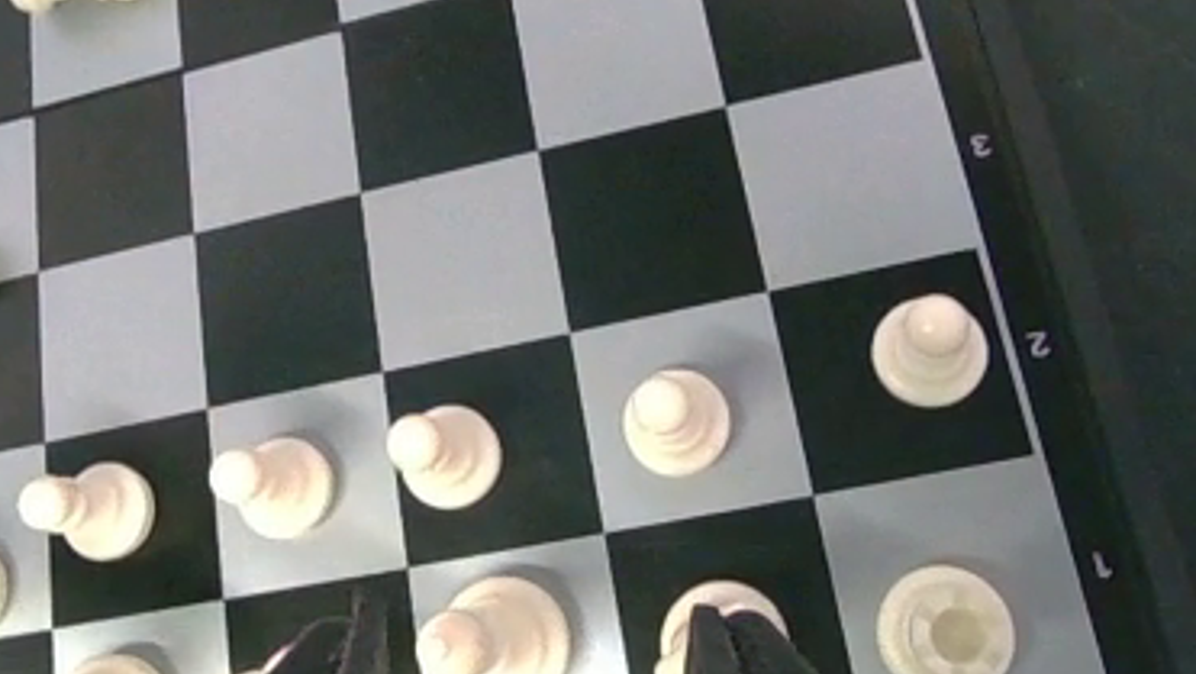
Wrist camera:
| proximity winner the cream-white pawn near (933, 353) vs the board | the cream-white pawn |
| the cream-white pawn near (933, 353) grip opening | 0.6 in |
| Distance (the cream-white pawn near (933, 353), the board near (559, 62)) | 3.1 in |
